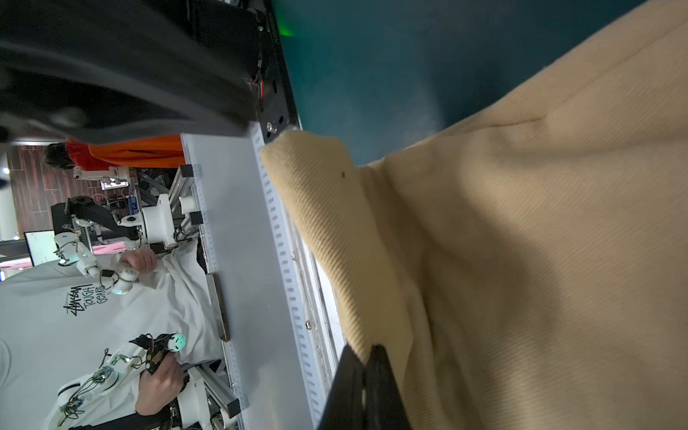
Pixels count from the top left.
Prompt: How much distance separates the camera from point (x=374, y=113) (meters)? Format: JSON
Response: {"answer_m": 0.198}

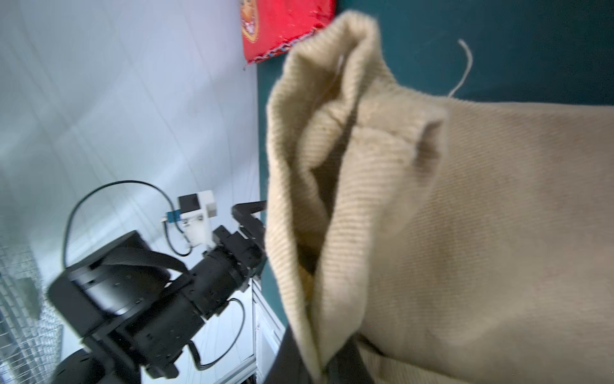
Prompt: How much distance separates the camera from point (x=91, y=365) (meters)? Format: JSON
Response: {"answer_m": 0.173}

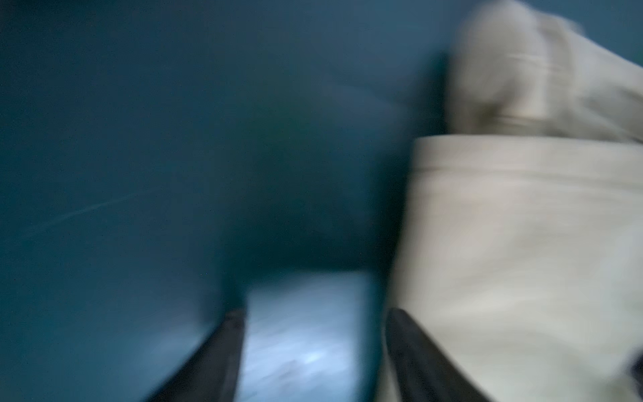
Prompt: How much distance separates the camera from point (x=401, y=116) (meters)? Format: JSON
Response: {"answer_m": 0.106}

